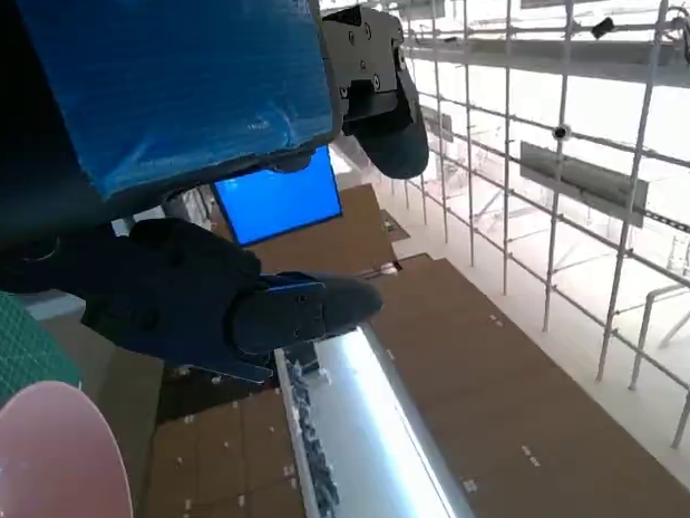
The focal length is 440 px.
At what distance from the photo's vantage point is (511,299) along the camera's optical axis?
12.821 ft

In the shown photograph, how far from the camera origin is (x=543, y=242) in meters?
3.72

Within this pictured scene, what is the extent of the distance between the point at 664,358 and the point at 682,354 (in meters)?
0.10

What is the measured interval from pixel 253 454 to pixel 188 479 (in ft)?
1.23

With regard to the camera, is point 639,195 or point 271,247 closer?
point 639,195

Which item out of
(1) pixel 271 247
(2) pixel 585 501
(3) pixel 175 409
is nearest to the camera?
(2) pixel 585 501

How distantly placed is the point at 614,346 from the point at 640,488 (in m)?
1.19

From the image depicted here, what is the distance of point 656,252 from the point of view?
288.9 centimetres

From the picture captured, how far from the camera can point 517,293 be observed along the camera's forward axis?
3888 mm

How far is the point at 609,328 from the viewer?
3104 mm

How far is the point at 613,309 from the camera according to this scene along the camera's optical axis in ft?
10.14

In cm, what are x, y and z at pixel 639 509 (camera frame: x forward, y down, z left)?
(207.0, 119.7, -140.7)

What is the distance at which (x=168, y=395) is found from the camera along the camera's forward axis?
3.06 m

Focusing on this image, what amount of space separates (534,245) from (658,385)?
142.5cm

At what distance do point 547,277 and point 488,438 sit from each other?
66.18 inches

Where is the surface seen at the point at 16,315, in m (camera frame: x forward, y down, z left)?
(0.465, 0.061, 0.355)

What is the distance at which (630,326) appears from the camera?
3044 millimetres

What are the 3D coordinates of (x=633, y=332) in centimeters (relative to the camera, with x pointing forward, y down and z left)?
(301.9, 50.9, -200.9)

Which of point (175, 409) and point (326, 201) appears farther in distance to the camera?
point (175, 409)

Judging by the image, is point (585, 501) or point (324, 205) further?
point (585, 501)

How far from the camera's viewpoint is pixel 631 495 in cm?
212.8

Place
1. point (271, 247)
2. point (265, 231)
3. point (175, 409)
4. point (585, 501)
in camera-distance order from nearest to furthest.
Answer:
point (265, 231) → point (585, 501) → point (175, 409) → point (271, 247)

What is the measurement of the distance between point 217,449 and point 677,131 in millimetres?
3306
